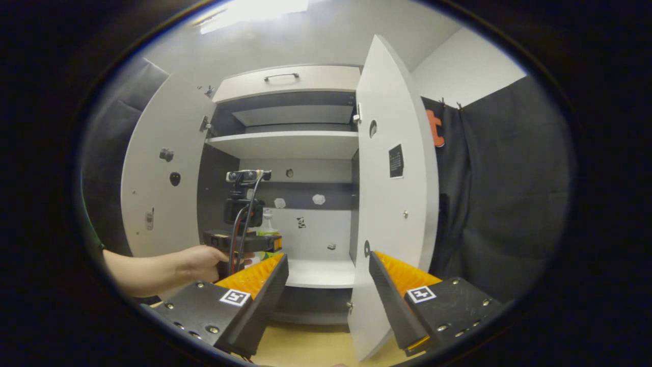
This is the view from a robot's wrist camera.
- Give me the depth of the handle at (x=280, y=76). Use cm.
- The depth is 41.4 centimeters.
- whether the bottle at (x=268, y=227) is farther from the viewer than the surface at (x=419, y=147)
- Yes.
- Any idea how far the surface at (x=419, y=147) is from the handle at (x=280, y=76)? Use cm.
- I'd say 52.9 centimeters.
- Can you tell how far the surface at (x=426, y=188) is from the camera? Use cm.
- Estimated at 12.4 centimeters.
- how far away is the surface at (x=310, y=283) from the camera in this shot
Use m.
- Close to 0.399 meters.
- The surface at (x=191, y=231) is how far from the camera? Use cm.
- Close to 34.0 centimeters.
